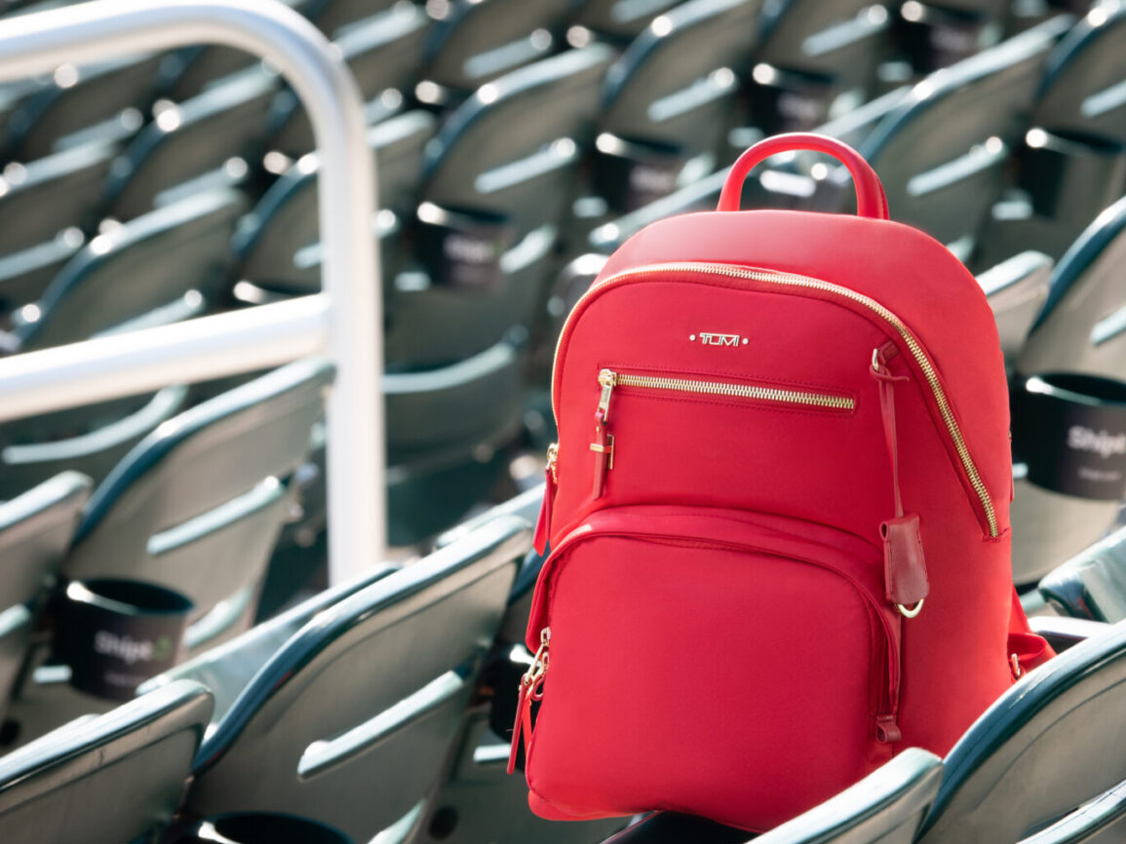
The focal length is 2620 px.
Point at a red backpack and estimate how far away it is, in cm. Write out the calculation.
Pixel: (771, 514)
Edge pixels: (695, 812), (856, 153)
Size in pixels = sqrt((856 - 695)^2 + (812 - 153)^2) = 678 px
Actual size ≈ 37.3 cm
Distance from the camera = focal length * actual size / size in pixels = 2620 * 37.3 / 678 = 144.1 cm
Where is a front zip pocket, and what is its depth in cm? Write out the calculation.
Pixel: (711, 667)
Edge pixels: (534, 685), (897, 641)
Size in pixels = sqrt((897 - 534)^2 + (685 - 641)^2) = 366 px
Actual size ≈ 20.2 cm
Distance from the camera = focal length * actual size / size in pixels = 2620 * 20.2 / 366 = 144.6 cm
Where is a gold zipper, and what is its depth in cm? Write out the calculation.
Pixel: (837, 292)
Edge pixels: (623, 270), (986, 484)
Size in pixels = sqrt((986 - 623)^2 + (484 - 270)^2) = 421 px
Actual size ≈ 22.7 cm
Distance from the camera = focal length * actual size / size in pixels = 2620 * 22.7 / 421 = 141.3 cm
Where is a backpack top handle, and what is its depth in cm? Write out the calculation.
Pixel: (809, 142)
Edge pixels: (730, 166), (881, 183)
Size in pixels = sqrt((881 - 730)^2 + (183 - 166)^2) = 152 px
Actual size ≈ 8.7 cm
Distance from the camera = focal length * actual size / size in pixels = 2620 * 8.7 / 152 = 150.0 cm
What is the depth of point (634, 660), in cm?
146.4
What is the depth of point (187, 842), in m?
1.41
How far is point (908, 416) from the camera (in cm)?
141.7
